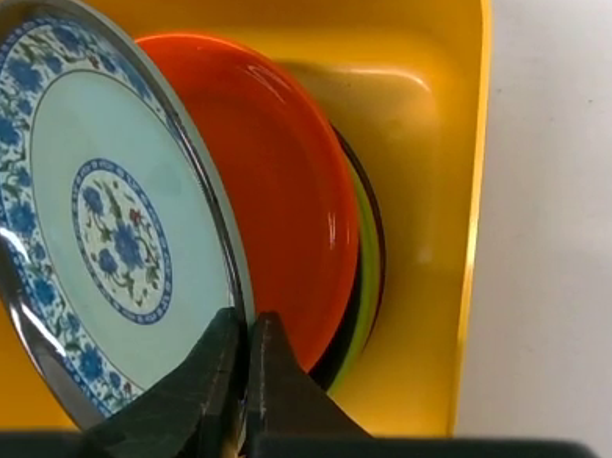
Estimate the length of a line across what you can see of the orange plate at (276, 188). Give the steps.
Physical span ≈ 11.0 cm
Opposite edges: (214, 37), (339, 319)
Span in pixels = √((339 − 214)² + (319 − 37)²) = 308 px
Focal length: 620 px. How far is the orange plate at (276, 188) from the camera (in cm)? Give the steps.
Distance = focal length × physical span / span in pixels = 620 × 11.0 / 308 = 22.1 cm
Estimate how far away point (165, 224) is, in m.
0.170
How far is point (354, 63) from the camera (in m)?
0.258
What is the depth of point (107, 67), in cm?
16.0
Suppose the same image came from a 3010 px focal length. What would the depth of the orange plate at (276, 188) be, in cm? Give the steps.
Distance = focal length × physical span / span in pixels = 3010 × 11.0 / 308 = 107.5 cm
